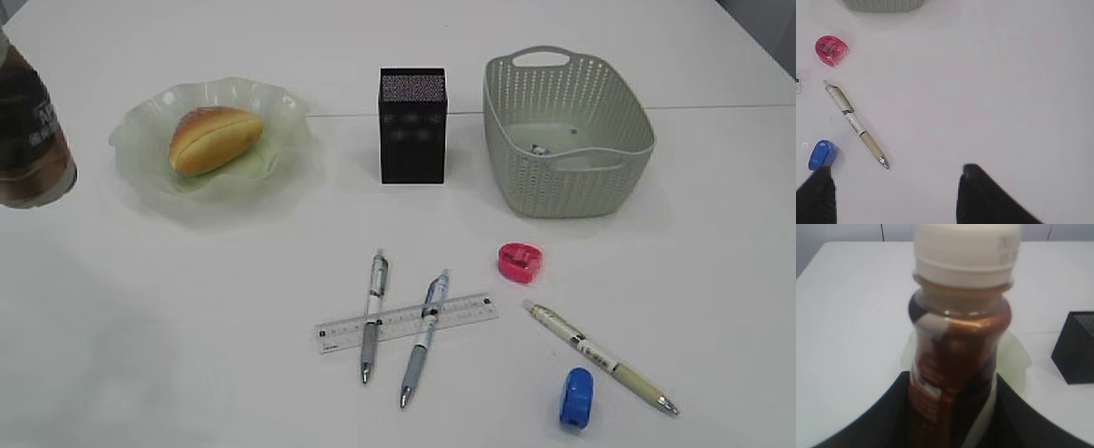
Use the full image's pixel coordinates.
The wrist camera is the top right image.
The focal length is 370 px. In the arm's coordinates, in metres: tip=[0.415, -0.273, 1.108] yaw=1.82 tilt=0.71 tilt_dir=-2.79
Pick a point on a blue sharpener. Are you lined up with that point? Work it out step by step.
Blue sharpener: at (822, 155)
Going straight down, the gripper lands at: (912, 197)
Error right in the picture ≈ -0.105 m
Error up in the picture ≈ 0.048 m
Picture right, in the arm's axes = (cos(yaw), sin(yaw)) = (cos(1.82), sin(1.82)) = (-0.247, 0.969)
Picture up, in the arm's axes = (-sin(yaw), cos(yaw)) = (-0.969, -0.247)
Move = error right · picture right + error up · picture up = -0.105 · (-0.247, 0.969) + 0.048 · (-0.969, -0.247) = (-0.021, -0.114) m
New position = tip + move = (0.415, -0.273) + (-0.021, -0.114) = (0.394, -0.387) m
Distance to move = √((-0.021)² + (-0.114)²) = 0.116 m
Lined up (within 0.02 m)? 0.116 ≥ 0.02, so no
